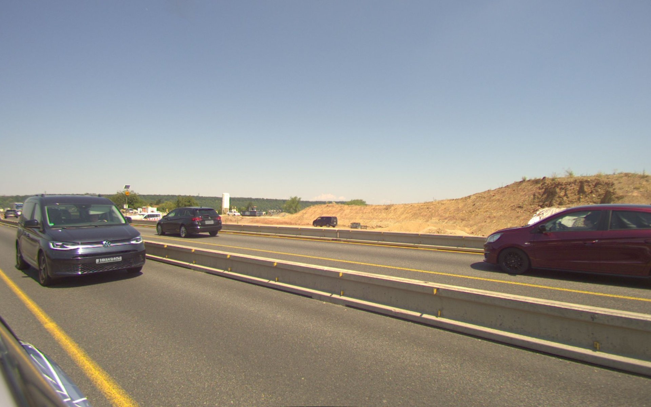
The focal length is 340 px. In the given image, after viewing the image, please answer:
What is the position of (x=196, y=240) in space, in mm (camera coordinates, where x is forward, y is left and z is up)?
(15480, 5658, -1715)

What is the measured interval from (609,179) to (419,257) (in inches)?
1324

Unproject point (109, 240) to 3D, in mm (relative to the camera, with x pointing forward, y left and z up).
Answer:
(8068, 5044, -876)

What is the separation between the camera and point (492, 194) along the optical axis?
4730 centimetres

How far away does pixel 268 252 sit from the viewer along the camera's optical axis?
11032 mm

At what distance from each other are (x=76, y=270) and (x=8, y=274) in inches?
61.7

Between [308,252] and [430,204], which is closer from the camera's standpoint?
[308,252]

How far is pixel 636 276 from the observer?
600 cm

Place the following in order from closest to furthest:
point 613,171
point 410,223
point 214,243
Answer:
1. point 214,243
2. point 613,171
3. point 410,223

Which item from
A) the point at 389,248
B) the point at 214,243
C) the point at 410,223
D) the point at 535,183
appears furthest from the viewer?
the point at 410,223

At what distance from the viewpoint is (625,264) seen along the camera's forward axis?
5.96m

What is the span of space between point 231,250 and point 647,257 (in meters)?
10.6

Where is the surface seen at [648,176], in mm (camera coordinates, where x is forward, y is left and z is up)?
(30580, -29627, 2263)

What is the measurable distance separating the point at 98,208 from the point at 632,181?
40542mm

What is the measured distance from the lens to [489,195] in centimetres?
4754

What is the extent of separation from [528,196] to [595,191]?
745 cm

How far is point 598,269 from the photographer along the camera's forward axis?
6.28 m

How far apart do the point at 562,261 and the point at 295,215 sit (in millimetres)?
74162

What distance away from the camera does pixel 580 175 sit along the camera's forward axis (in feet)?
124

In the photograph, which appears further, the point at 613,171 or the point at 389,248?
the point at 613,171

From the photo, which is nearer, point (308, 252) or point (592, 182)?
point (308, 252)

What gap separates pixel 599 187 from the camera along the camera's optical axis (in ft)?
107

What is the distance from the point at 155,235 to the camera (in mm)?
18489
